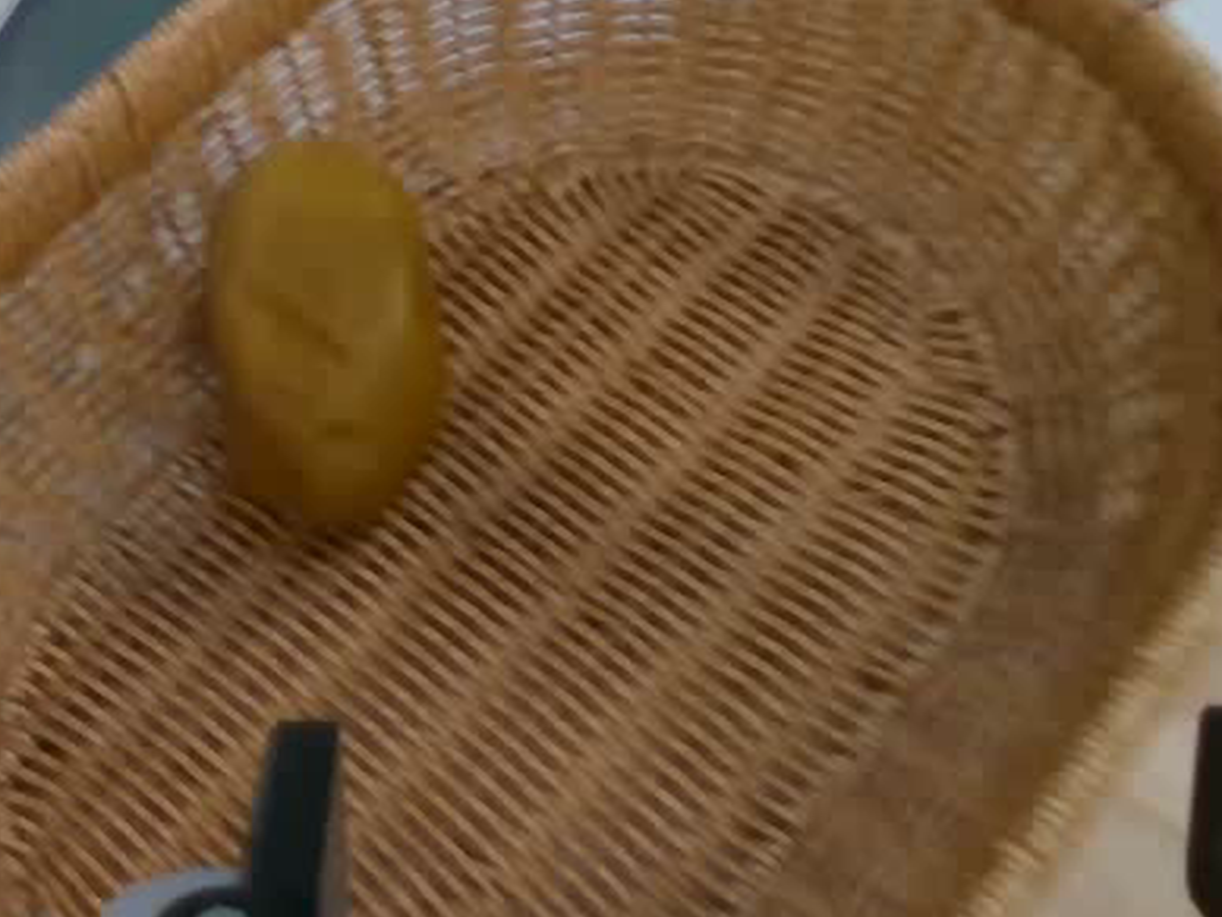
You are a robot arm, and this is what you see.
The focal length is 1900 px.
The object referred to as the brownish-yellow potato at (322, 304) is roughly 9 cm long.
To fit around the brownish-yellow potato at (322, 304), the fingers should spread 5 cm.
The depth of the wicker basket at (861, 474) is 44 cm.
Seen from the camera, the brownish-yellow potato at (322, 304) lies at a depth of 41 cm.
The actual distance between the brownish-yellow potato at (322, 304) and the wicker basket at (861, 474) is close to 13 cm.
